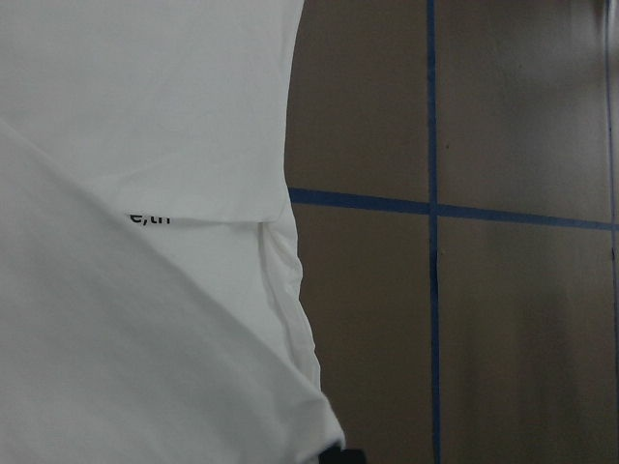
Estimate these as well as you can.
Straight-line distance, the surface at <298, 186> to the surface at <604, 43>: 0.59 m.
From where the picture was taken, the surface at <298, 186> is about 0.30 m away.
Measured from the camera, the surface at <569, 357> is 0.53 m away.
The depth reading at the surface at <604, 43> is 0.63 m.
